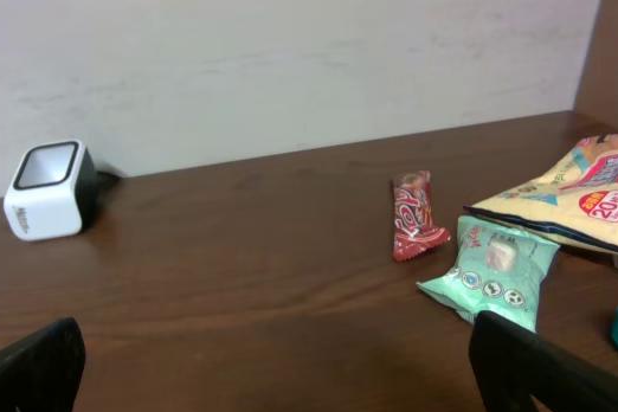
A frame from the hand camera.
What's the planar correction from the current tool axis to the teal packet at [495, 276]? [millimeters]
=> right 172, down 96
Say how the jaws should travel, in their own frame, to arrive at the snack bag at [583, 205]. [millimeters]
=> right 271, down 62, forward 234
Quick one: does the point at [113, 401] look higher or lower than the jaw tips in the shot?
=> lower
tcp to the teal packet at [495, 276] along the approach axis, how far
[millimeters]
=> 175
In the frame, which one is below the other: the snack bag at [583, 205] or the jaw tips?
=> the jaw tips
